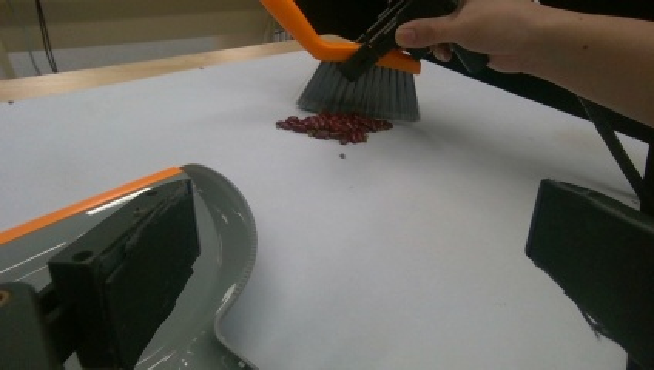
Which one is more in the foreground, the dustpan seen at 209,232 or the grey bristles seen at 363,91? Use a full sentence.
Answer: Of the dustpan seen at 209,232 and the grey bristles seen at 363,91, the one in front from the camera's view is the dustpan.
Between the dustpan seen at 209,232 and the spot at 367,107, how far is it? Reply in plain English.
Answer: Straight-line distance, the spot at 367,107 to the dustpan seen at 209,232: 9.7 inches.
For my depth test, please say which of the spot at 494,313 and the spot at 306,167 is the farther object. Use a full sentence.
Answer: Between the spot at 494,313 and the spot at 306,167, the one lying at greater depth is the spot at 306,167.
